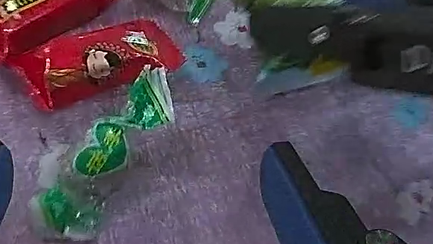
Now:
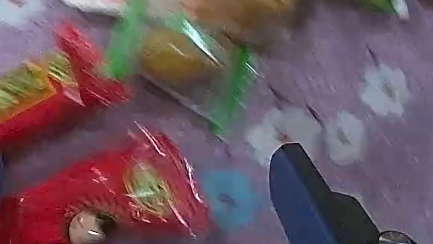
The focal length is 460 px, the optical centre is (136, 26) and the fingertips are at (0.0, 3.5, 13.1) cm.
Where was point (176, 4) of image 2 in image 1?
out of view
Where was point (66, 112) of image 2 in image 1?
[85, 1]
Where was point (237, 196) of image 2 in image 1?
[207, 61]
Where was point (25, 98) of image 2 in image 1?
out of view
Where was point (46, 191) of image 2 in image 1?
[73, 40]
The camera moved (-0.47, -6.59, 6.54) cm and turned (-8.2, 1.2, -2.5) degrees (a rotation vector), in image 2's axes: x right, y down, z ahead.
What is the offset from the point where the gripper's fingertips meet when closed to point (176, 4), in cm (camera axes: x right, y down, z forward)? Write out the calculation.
In image 1: out of view, so can't triangulate
Depth ≈ 15.7 cm
Right of the camera = (x - centre x) * depth / focal length = (176 - 136) * 15.7 / 460 = 1.4 cm
Down from the camera = (y - centre y) * depth / focal length = (4 - 26) * 15.7 / 460 = -0.8 cm
From the fingertips = (right, down, depth) - fingertips = (1.4, -0.8, 15.7) - (0.0, 3.5, 13.1) = (1.4, -4.3, 2.6) cm
Between the fingers? no
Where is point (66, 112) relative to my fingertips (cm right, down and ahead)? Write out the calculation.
In image 1: (85, 1)
Lens distortion: small
Without the rotation = (85, 1) rotated by (8.2, -1.2, 2.5) degrees = (77, -69)
Parallax in y = -69 - 112 = -181 px
Pixels from centre = -69 - 26 = -95 px
Depth = (focal length * move down - pixels from centre * move ahead) / parallax = (460 * (-6.59) - (-95) * 6.54) / (-181) = (-3031.4 - (-621.3)) / (-181) = -2410.1 / (-181) = 13.3 cm
Right of the camera = (x - centre x) * depth / focal length = (66 - 136) * 13.3 / 460 = -2.0 cm
Down from the camera = (y - centre y) * depth / focal length = (112 - 26) * 13.3 / 460 = 2.5 cm
From the fingertips = (right, down, depth) - fingertips = (-2.0, 2.5, 13.3) - (0.0, 3.5, 13.1) = (-2.0, -1.0, 0.2) cm
Between the fingers? maybe
